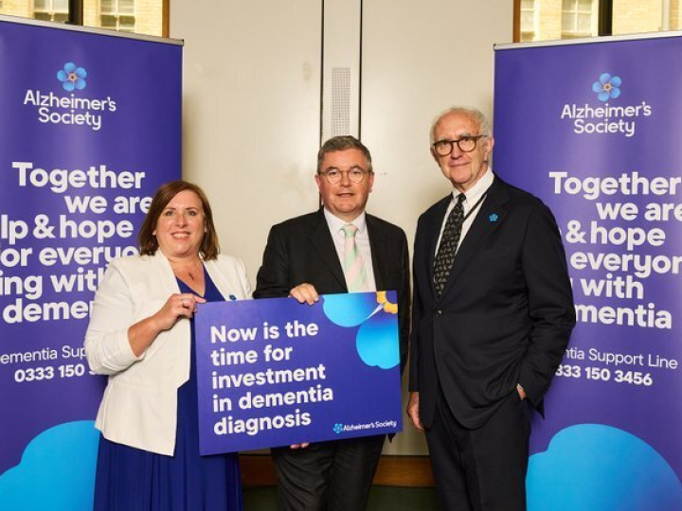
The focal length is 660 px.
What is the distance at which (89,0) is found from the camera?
4479mm

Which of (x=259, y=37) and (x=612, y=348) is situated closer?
(x=612, y=348)

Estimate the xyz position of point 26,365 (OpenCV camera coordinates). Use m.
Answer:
(-1.31, 0.46, 2.75)

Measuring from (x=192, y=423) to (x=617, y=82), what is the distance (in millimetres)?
2205

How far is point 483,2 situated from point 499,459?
311 centimetres

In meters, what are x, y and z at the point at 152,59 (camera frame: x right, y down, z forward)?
(-0.87, -0.91, 3.06)

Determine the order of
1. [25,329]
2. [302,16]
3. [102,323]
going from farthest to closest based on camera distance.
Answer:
[302,16]
[25,329]
[102,323]

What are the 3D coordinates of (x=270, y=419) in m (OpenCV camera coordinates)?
(-0.23, 0.53, 2.14)

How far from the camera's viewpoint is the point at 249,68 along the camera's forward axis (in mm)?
4276

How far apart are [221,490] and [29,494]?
1160 mm

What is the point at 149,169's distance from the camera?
304 centimetres

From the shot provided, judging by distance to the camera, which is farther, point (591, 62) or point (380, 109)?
point (380, 109)

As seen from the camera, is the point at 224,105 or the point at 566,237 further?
the point at 224,105

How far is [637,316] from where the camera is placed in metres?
2.81

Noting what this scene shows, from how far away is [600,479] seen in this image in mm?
2861

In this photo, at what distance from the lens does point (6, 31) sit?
2.68 meters

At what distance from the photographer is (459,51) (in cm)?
430

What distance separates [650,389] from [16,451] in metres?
2.65

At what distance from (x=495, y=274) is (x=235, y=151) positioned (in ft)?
8.23

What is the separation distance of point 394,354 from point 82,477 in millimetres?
1547

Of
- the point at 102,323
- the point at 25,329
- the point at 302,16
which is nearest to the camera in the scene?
the point at 102,323

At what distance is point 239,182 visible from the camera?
14.2ft

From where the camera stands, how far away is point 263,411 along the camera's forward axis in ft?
6.98
